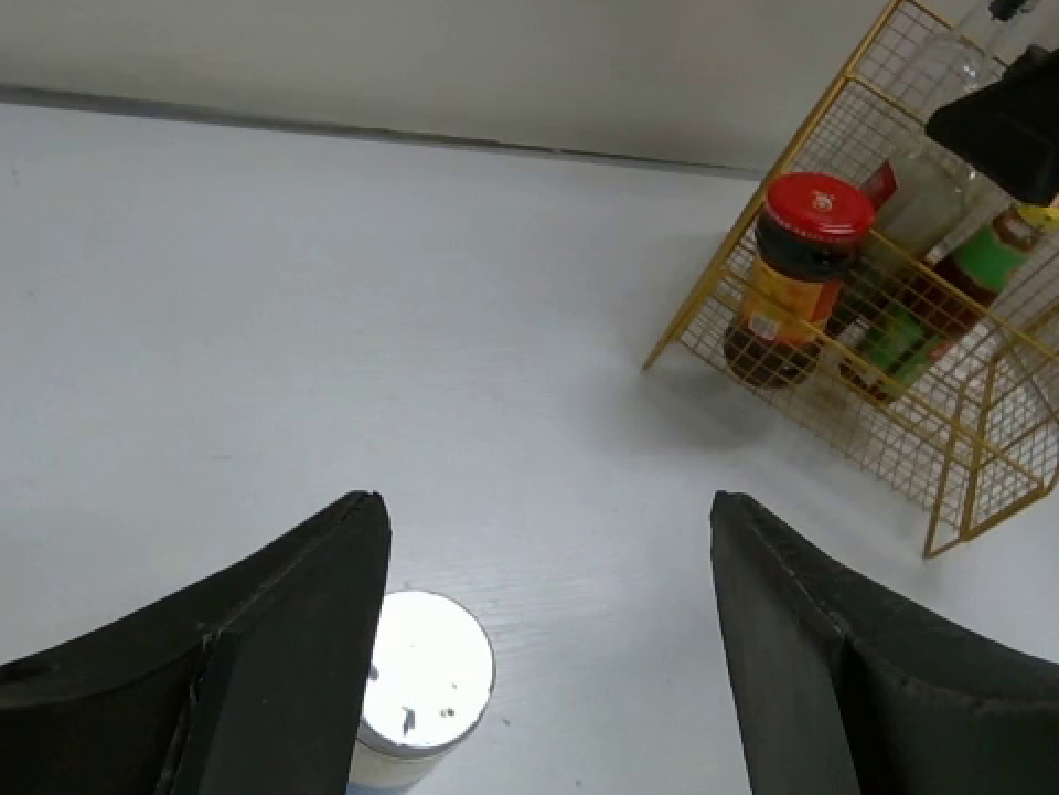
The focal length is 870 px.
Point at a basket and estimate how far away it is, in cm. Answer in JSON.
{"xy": [976, 444], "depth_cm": 61.1}
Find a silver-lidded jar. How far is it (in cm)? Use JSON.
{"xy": [431, 665], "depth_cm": 29.7}
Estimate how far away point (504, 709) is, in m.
0.449
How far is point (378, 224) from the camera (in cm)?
60.9
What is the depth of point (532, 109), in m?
0.717
